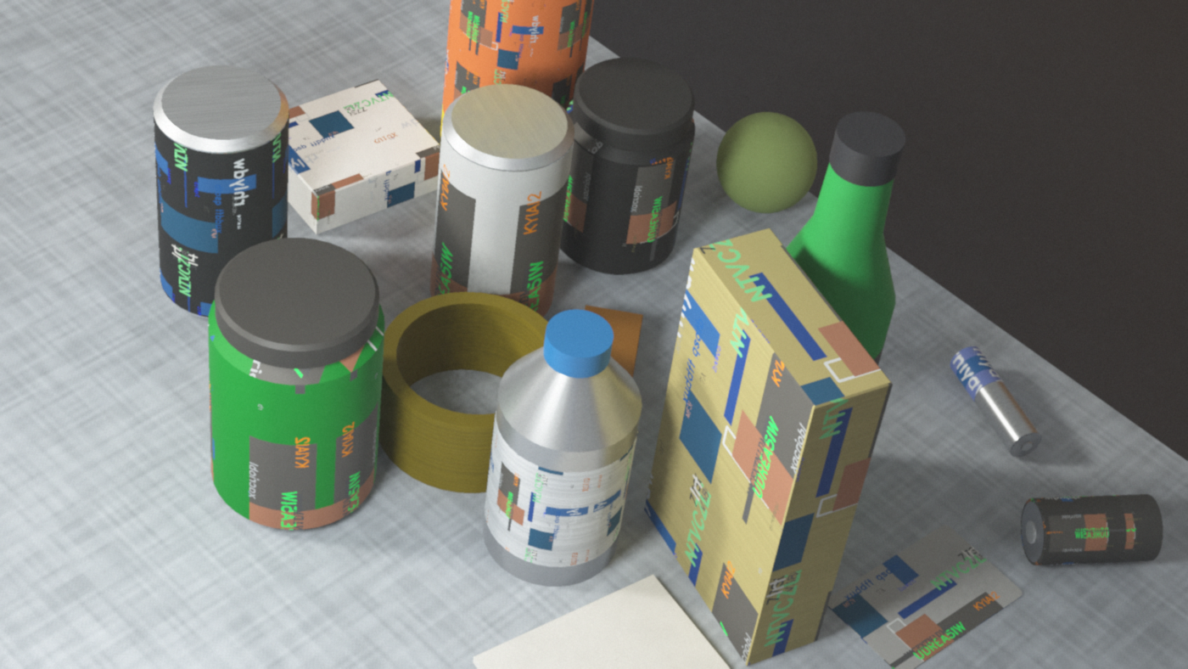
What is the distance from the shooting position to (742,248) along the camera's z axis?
3.169 feet

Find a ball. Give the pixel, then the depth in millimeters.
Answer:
[766,162], 1214 millimeters

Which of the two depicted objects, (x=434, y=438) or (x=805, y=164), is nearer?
(x=434, y=438)

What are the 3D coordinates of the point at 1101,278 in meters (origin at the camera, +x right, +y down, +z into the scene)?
(0.506, -0.056, 2.197)

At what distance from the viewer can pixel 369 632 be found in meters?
1.02

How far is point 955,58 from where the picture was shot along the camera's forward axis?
243.0 centimetres

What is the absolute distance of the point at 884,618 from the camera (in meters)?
1.05

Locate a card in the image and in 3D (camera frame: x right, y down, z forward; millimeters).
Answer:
(923, 598), at (159, 128, 1066)

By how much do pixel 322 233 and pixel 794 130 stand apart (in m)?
0.27

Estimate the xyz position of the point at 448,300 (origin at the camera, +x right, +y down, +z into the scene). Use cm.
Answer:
(-7.3, -1.7, 110.8)

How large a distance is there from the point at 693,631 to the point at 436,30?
0.47 meters

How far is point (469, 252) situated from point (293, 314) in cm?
16.0

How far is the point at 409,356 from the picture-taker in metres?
1.11

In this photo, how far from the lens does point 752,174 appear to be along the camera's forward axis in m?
1.22

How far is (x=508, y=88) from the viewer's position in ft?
3.66

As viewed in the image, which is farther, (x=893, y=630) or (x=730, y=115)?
(x=730, y=115)

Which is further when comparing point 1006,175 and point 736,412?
point 1006,175

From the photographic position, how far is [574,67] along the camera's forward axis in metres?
1.18

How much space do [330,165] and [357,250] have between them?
0.159 feet
